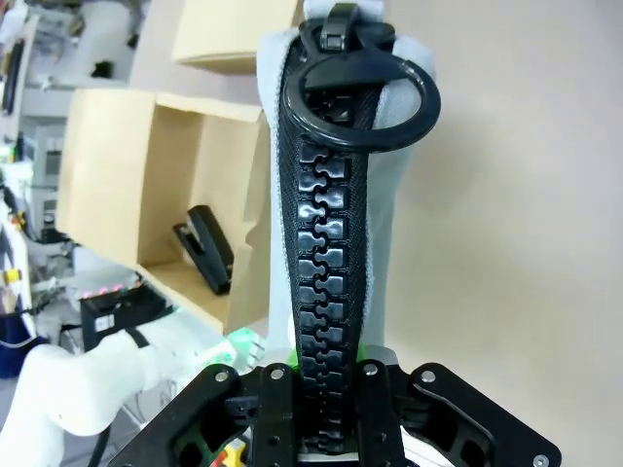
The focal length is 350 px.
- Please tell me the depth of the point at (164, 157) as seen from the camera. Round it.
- 0.43 m
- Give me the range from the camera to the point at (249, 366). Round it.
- 0.67 m
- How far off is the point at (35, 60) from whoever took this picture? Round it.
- 2.33 m
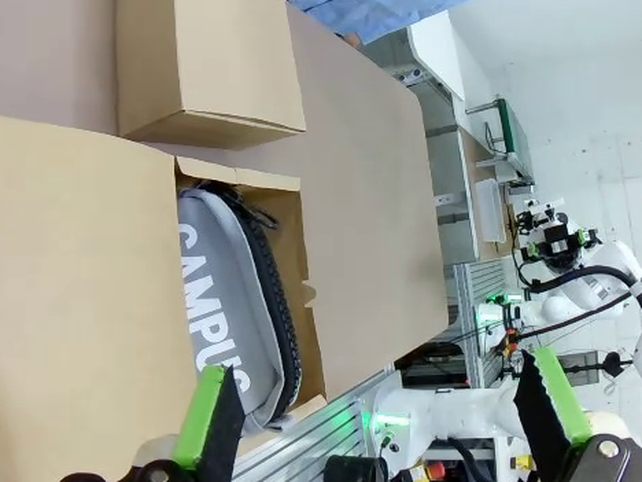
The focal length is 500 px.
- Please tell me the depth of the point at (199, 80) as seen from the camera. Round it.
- 0.40 m
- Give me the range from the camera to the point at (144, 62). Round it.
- 0.40 m
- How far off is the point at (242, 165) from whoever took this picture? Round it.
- 0.57 m
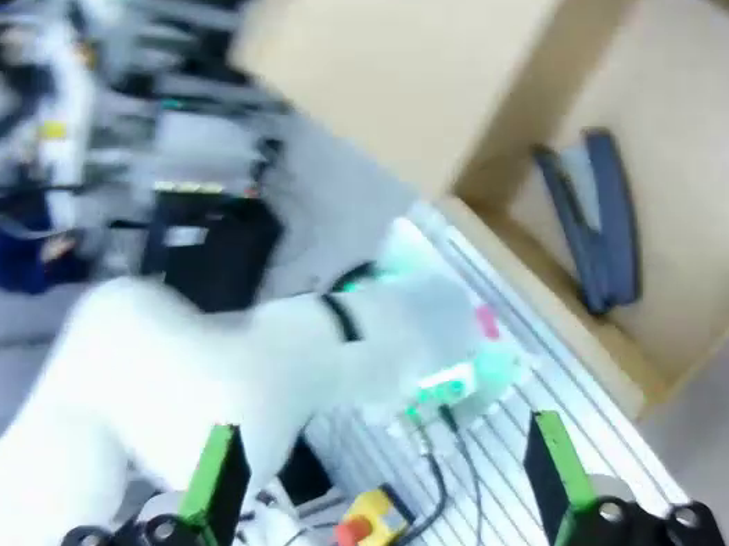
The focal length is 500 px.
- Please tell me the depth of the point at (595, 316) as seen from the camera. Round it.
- 0.32 m
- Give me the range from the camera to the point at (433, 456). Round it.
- 0.62 m
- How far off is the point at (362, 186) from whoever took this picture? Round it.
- 1.81 m
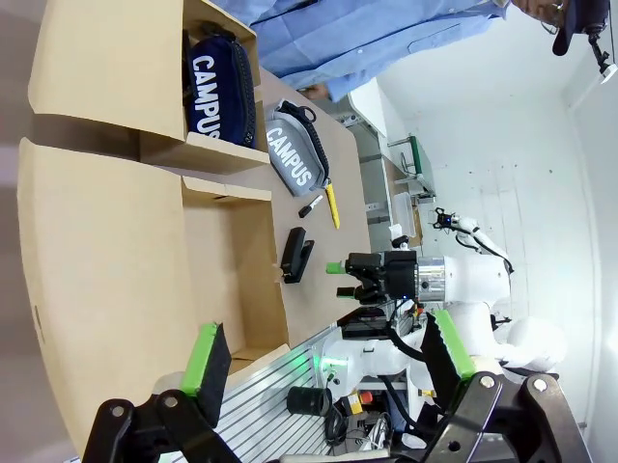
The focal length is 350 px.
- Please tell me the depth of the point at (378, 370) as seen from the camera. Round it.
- 1.01 m
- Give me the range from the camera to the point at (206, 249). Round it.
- 0.50 m
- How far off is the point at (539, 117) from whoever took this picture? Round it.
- 3.27 m
